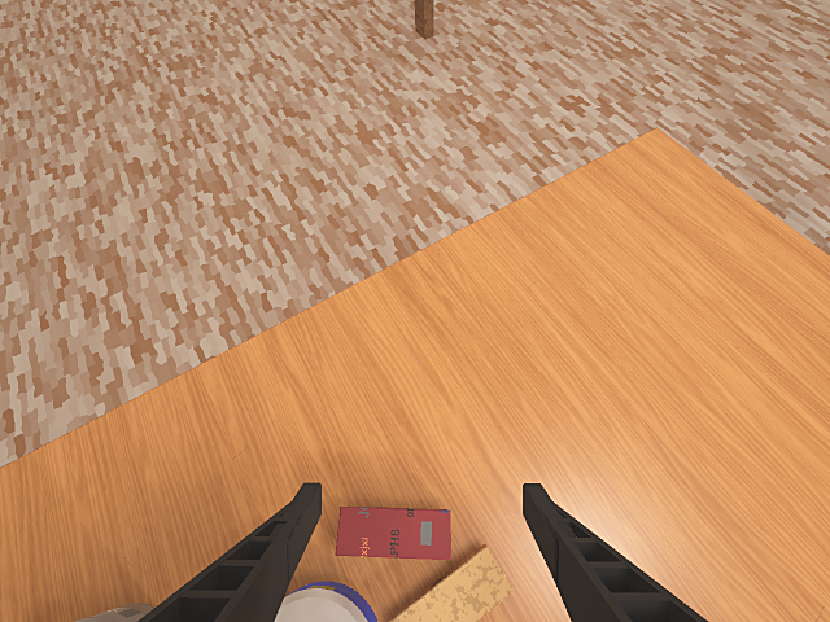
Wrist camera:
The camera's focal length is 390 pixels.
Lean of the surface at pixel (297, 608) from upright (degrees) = 89
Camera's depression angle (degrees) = 63
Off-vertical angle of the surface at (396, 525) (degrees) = 90
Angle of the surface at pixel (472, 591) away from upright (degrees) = 90
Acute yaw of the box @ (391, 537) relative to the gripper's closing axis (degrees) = 2
